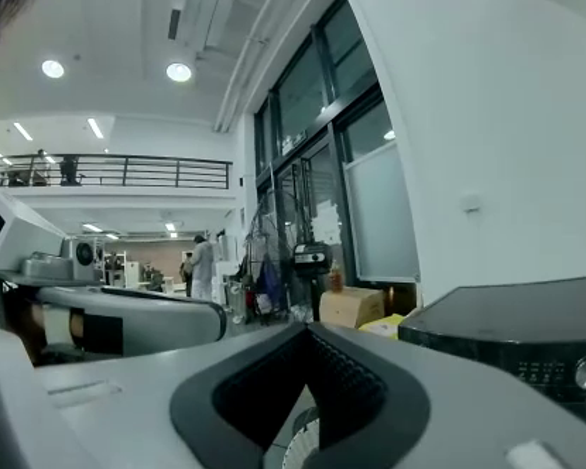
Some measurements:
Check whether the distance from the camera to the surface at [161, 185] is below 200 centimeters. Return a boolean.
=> false
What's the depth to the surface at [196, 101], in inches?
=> 177.4 inches
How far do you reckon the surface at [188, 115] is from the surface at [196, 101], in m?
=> 0.549 meters
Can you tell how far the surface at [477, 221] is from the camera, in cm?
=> 87.9 centimeters
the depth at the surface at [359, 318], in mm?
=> 1473 millimeters
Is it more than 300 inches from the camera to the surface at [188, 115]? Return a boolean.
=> false
